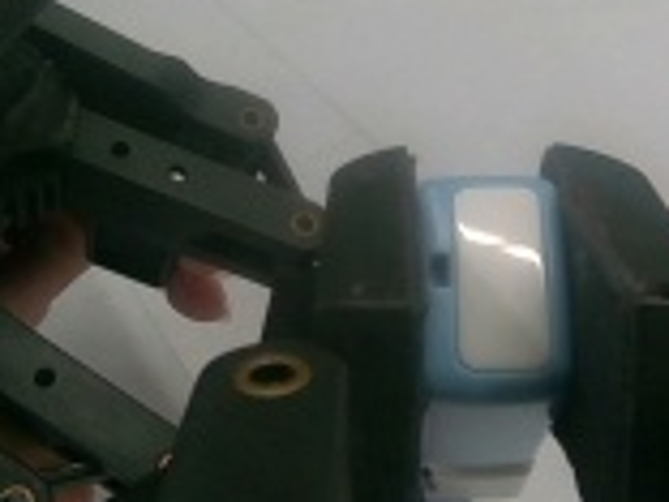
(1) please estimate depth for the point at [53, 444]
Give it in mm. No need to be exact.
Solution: approx. 137 millimetres
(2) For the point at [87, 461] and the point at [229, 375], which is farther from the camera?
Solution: the point at [87, 461]
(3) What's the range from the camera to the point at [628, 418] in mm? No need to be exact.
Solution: approx. 76 millimetres
